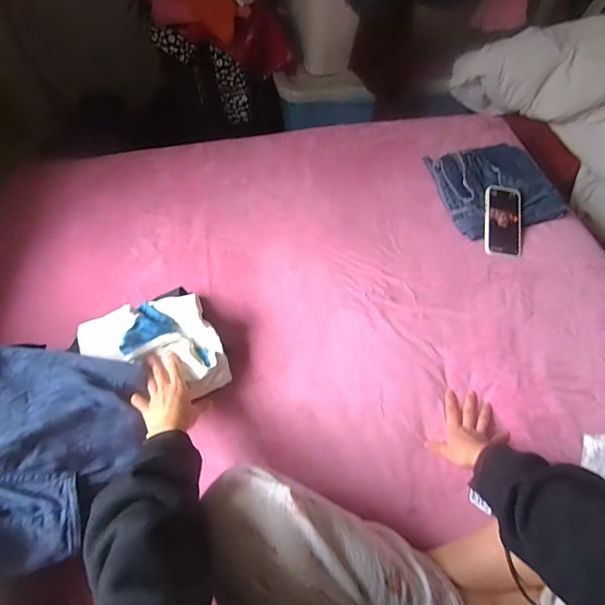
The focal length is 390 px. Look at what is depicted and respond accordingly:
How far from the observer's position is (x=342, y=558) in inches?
18.38

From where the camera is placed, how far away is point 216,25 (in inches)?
43.64

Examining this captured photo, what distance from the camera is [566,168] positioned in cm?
124.9

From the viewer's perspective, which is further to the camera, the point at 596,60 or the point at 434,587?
the point at 596,60

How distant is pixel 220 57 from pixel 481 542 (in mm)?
1378

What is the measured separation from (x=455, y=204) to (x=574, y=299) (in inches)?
12.27

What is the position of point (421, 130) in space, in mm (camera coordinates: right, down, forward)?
(322, -466, 1056)

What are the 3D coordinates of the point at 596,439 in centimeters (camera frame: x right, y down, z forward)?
(41.5, 19.3, 55.1)

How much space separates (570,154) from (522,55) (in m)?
0.336

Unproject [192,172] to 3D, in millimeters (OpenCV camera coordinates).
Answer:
(-279, -329, 987)

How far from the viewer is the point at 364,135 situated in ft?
3.411

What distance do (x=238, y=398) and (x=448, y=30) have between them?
1133 mm

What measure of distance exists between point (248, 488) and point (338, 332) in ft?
1.139

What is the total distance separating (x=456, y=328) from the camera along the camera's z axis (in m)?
0.756

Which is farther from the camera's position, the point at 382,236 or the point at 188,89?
the point at 188,89

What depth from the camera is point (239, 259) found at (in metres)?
0.835

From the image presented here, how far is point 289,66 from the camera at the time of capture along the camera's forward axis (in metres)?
1.242

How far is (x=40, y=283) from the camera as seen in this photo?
2.607ft

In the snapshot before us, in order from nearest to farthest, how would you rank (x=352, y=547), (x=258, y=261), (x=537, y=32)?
(x=352, y=547)
(x=258, y=261)
(x=537, y=32)

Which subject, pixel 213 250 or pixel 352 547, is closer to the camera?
pixel 352 547

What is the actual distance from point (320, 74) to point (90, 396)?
44.43 inches

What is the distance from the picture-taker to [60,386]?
57.5cm

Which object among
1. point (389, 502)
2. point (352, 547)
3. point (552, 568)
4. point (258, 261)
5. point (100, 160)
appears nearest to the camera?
point (552, 568)
